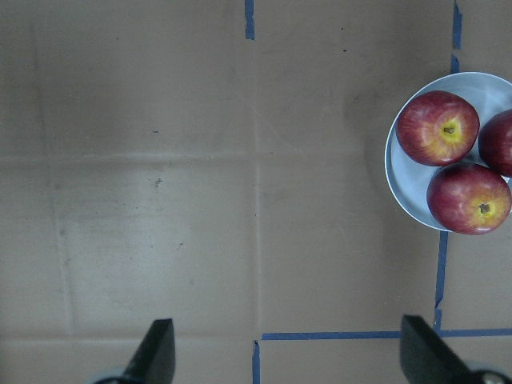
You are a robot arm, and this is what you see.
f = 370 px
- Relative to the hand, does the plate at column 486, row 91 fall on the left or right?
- Right.
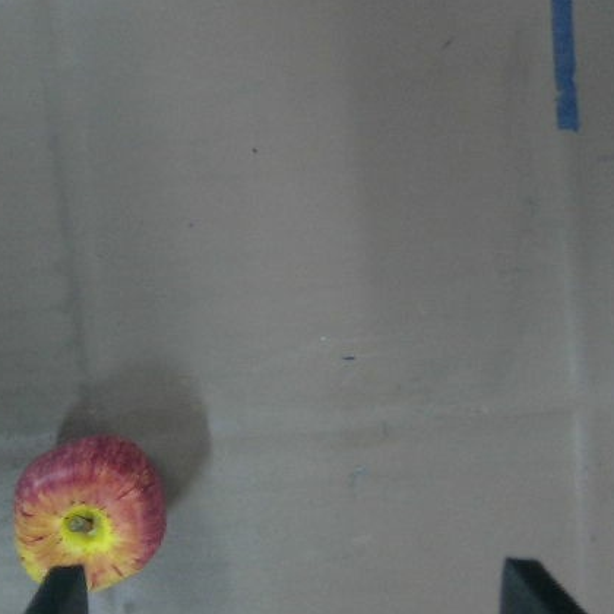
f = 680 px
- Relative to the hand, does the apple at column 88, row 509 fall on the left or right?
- Left.
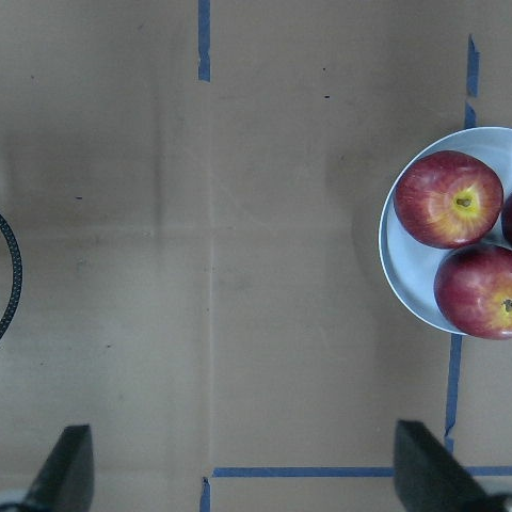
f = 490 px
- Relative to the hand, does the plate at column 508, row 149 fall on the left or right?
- Right.
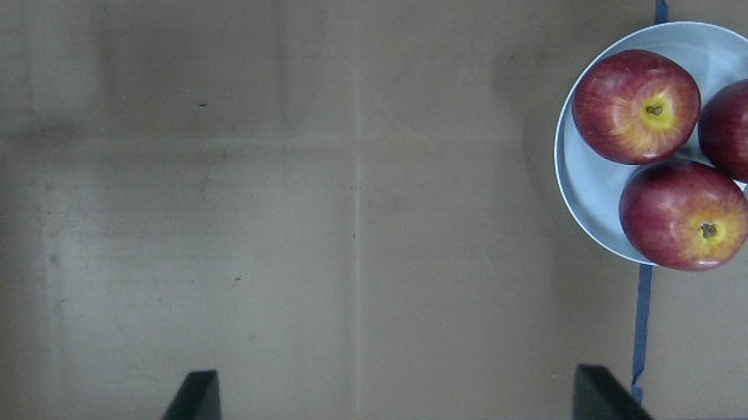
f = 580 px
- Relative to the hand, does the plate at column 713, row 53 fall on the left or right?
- Right.
